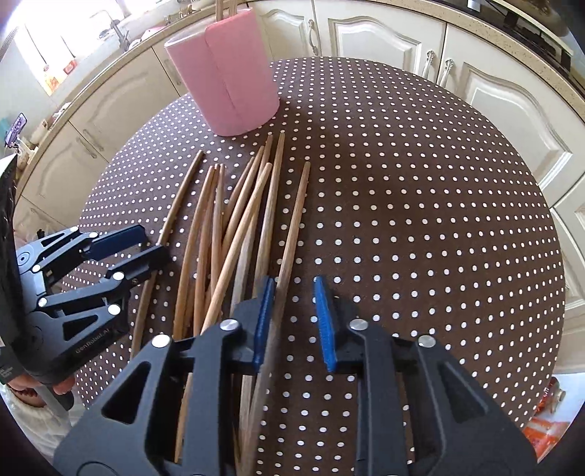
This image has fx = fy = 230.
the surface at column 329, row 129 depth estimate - 17.7 centimeters.
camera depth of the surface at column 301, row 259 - 13.4 centimeters.
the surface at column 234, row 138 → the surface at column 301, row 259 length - 13.1 centimeters.
